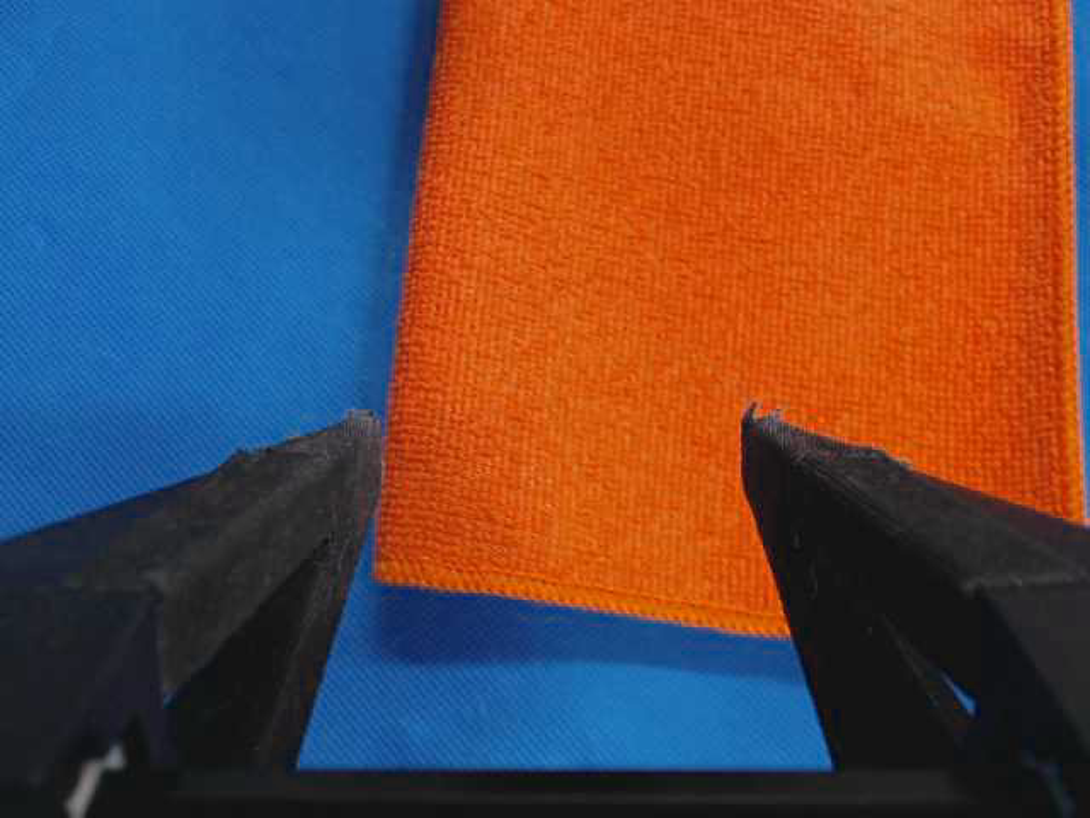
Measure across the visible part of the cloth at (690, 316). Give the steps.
Actual size: about 14.8 cm
Endpoints: (401, 316), (1073, 316)
Size in pixels = 1073 - 401 = 672 px
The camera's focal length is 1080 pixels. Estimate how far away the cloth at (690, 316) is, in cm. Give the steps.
Distance from the camera = focal length * actual size / size in pixels = 1080 * 14.8 / 672 = 23.8 cm
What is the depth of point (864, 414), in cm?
23.3
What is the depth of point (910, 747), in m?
0.113
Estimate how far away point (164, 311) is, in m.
0.237
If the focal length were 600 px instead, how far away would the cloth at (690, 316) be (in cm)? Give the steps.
Distance from the camera = focal length * actual size / size in pixels = 600 * 14.8 / 672 = 13.2 cm
